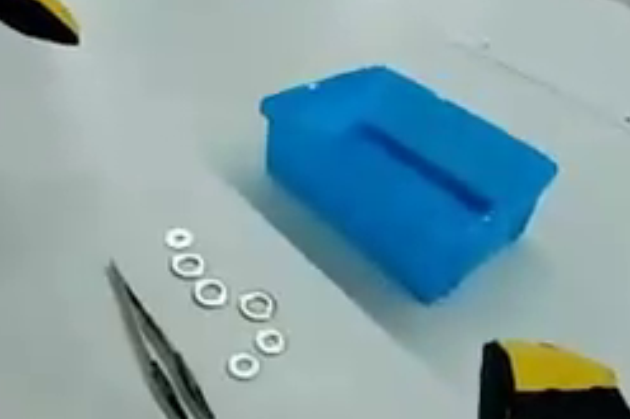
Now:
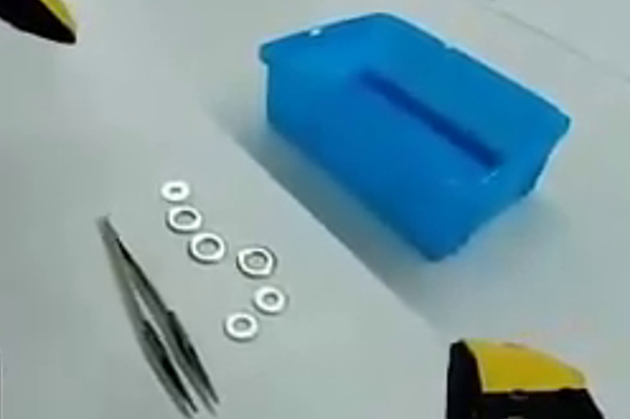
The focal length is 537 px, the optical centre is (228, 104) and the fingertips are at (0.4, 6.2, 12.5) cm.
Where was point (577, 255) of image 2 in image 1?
[569, 291]
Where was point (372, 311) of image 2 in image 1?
[367, 352]
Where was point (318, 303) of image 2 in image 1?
[317, 345]
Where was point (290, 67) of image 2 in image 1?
[289, 120]
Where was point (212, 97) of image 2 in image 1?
[212, 149]
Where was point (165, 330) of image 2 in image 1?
[172, 370]
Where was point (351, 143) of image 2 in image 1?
[348, 193]
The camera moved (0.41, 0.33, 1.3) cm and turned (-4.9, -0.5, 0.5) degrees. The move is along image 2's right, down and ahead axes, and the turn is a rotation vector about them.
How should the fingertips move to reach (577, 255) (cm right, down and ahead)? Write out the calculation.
Match in image 1: (569, 291)
Lens distortion: too large to triangulate
Depth ~ 25.0 cm
Right of the camera ~ 19.9 cm
Down from the camera ~ 8.6 cm
Offset = (right, down, depth) - fingertips = (19.9, 8.6, 25.0) - (0.4, 6.2, 12.5) = (19.5, 2.4, 12.5) cm
Between the fingers? no
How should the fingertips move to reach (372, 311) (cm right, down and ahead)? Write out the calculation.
Match in image 1: (367, 352)
Lens distortion: too large to triangulate
Depth ~ 22.9 cm
Right of the camera ~ 6.6 cm
Down from the camera ~ 9.6 cm
Offset = (right, down, depth) - fingertips = (6.6, 9.6, 22.9) - (0.4, 6.2, 12.5) = (6.2, 3.4, 10.4) cm
Between the fingers? no
